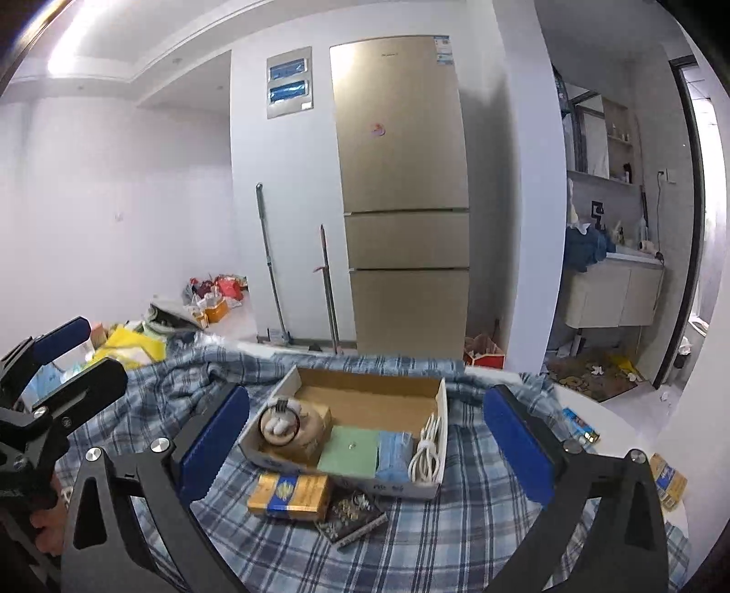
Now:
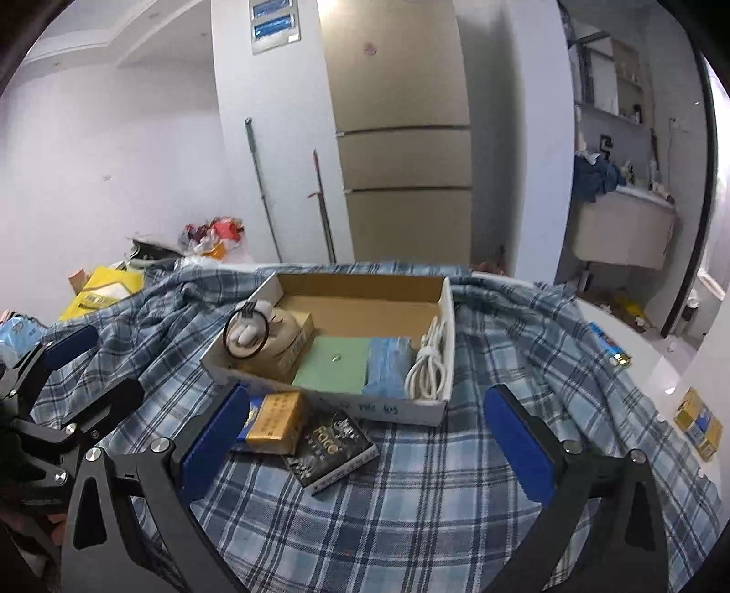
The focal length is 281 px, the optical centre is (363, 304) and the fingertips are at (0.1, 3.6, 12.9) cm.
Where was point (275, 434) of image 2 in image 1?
[311, 507]
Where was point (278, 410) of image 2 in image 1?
[310, 489]
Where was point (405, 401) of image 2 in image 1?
[408, 483]
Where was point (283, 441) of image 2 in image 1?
[317, 512]
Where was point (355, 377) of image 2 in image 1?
[368, 462]
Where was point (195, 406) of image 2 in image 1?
[230, 477]
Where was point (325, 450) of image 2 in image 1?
[348, 518]
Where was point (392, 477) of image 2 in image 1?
[398, 536]
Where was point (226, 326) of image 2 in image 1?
[261, 416]
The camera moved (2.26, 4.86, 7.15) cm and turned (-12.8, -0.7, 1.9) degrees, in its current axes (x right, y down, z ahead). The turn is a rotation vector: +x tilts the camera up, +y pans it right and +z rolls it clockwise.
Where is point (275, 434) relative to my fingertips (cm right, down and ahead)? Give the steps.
Match in image 1: (311, 507)
Lens distortion: noticeable, but triangulation still works here
Without the rotation = (311, 507) rotated by (12.8, 0.7, -1.9) degrees = (326, 425)
Shift in x = 326 - 275 = 51 px
Pixels from centre = 326 - 363 = -37 px
Depth = (focal length · move right - pixels from centre · move ahead) / shift = (281 · 2.26 - (-37) · 7.15) / 51 = (635.06 - (-264.55)) / 51 = 899.61 / 51 = 17.6 cm
Right of the camera ≈ -6.2 cm
Down from the camera ≈ 9.2 cm
Offset = (right, down, depth) - fingertips = (-6.2, 9.2, 17.6) - (0.1, 3.6, 12.9) = (-6.3, 5.6, 4.7) cm
Would the fingertips close on that exact spot? no
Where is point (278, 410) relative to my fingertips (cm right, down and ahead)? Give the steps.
Match in image 1: (310, 489)
Lens distortion: noticeable, but triangulation still works here
Without the rotation = (310, 489) rotated by (12.8, 0.7, -1.9) degrees = (324, 410)
Shift in x = 324 - 278 = 46 px
Pixels from centre = 324 - 363 = -39 px
Depth = (focal length · move right - pixels from centre · move ahead) / shift = (281 · 2.26 - (-39) · 7.15) / 46 = (635.06 - (-278.85)) / 46 = 913.91 / 46 = 19.9 cm
Right of the camera ≈ -6.6 cm
Down from the camera ≈ 8.2 cm
Offset = (right, down, depth) - fingertips = (-6.6, 8.2, 19.9) - (0.1, 3.6, 12.9) = (-6.7, 4.6, 7.0) cm
Would the fingertips close on that exact spot? no
